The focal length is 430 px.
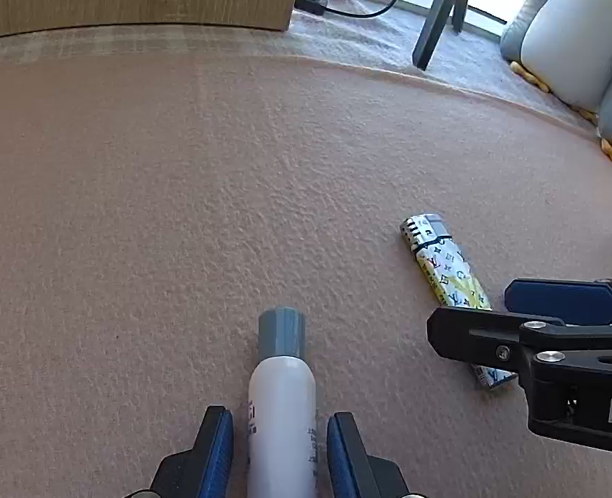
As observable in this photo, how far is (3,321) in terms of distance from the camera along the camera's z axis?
0.381 ft

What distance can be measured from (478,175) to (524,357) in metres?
0.16

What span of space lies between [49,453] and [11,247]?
3.09 inches

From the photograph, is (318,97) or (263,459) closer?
(263,459)

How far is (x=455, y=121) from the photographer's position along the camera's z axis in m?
0.28

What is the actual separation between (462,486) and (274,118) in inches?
7.51

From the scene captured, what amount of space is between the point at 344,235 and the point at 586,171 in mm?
295

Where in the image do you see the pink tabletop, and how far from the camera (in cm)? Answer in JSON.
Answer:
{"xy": [33, 251], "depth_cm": 13.5}

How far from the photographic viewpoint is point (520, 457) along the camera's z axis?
5.58 inches

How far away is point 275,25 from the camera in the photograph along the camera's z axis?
29.2cm

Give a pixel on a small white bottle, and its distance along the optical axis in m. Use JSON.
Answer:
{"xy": [283, 464], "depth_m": 0.105}

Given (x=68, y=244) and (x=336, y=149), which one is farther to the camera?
(x=336, y=149)

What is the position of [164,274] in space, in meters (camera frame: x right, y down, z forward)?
(-0.050, 0.008, 0.145)

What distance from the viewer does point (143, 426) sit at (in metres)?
0.11

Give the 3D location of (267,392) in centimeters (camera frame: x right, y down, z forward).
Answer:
(-1.1, 4.1, 11.9)

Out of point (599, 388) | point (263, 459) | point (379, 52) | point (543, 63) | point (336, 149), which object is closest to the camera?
point (599, 388)

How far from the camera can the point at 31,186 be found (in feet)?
0.50

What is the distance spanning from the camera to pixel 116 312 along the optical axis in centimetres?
13.1

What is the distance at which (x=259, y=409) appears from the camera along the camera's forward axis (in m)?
0.12
